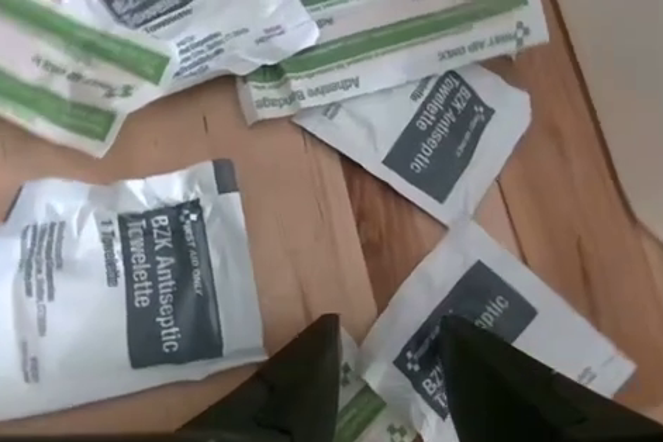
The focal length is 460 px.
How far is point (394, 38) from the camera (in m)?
0.122
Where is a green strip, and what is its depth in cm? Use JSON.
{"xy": [82, 118], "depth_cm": 9.6}
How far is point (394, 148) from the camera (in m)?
0.120
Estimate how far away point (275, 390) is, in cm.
6.8
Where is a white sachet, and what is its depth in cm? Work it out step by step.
Location: (120, 304)
Edges: (92, 184), (127, 394)
Size in pixels = √((127 - 92)² + (394 - 184)²) = 213 px
True size ≈ 4.5 cm
Depth = focal length · true size / size in pixels = 460 · 4.5 / 213 = 9.7 cm
